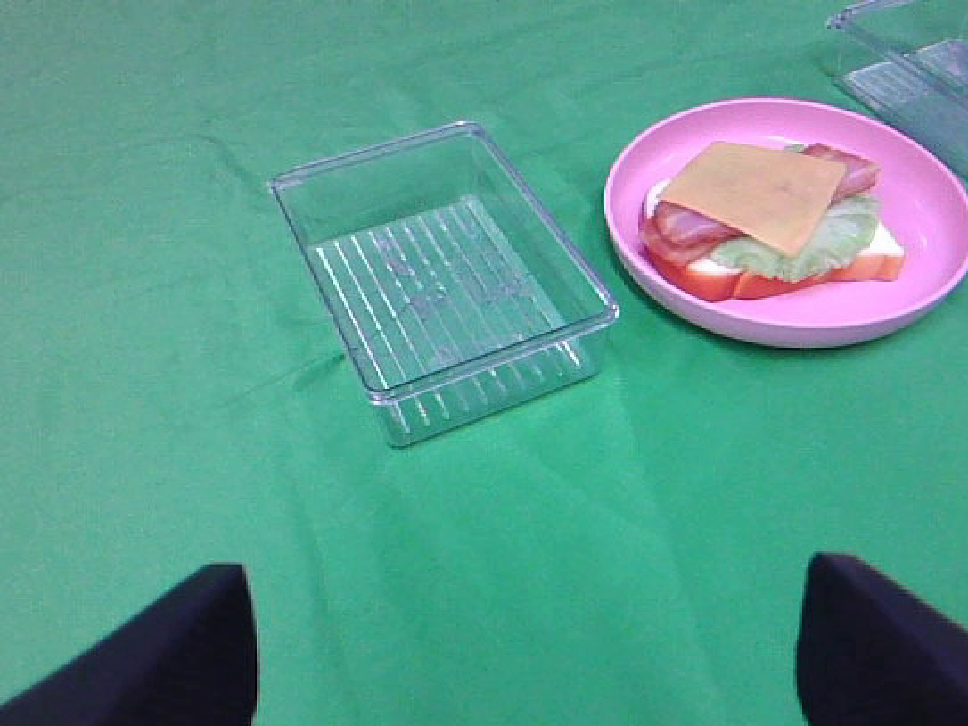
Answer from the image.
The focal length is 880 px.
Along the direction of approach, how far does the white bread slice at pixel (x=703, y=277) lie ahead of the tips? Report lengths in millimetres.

approximately 379 mm

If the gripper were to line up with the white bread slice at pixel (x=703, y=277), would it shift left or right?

right

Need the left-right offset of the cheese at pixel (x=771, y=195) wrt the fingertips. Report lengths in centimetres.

14.6 cm right

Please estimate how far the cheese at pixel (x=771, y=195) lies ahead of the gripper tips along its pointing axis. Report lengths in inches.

approximately 16.0 in

